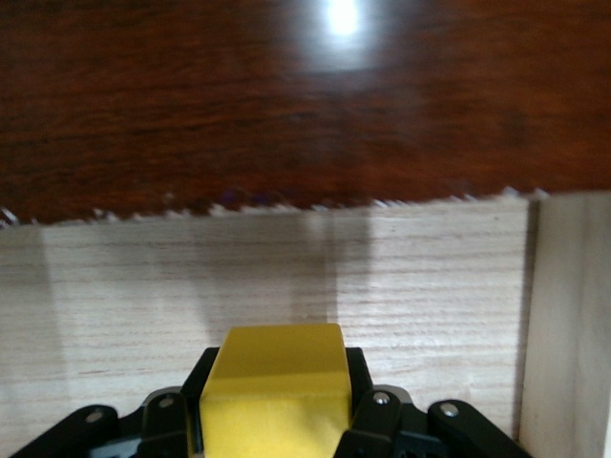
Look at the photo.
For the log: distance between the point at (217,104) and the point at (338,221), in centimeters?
Roughly 10.2 centimeters.
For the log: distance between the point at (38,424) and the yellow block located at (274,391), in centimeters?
Roughly 15.9 centimeters.
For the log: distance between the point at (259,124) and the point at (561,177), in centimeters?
Roughly 7.3 centimeters.
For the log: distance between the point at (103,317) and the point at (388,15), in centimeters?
Roughly 18.1 centimeters.
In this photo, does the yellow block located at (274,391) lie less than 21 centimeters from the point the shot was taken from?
Yes
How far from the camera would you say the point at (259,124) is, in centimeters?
8.4 centimeters from the camera.
